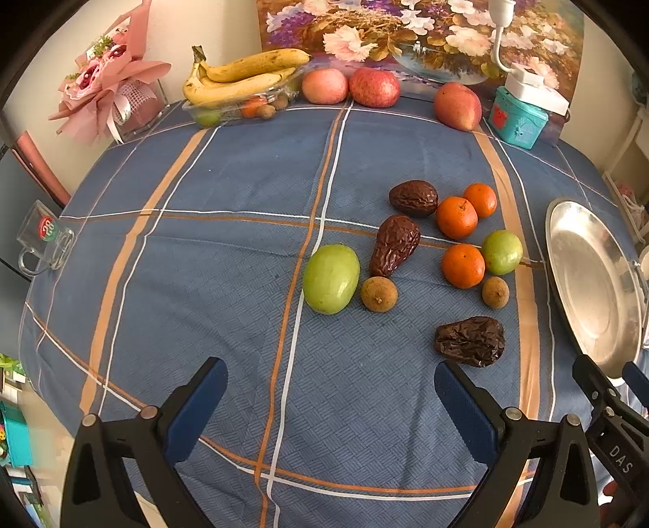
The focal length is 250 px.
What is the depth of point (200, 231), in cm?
22.0
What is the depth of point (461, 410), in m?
0.076
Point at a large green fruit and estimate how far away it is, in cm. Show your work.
Location: (329, 279)
Edges: (319, 312), (341, 244)
Apparent size = √((341 − 319)² + (312 − 244)²) = 71 px
Actual size ≈ 4.8 cm
Depth = focal length × actual size / apparent size = 250 × 4.8 / 71 = 16.9 cm
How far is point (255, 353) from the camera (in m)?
0.172
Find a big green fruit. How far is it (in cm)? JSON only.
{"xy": [501, 248], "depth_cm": 16.2}
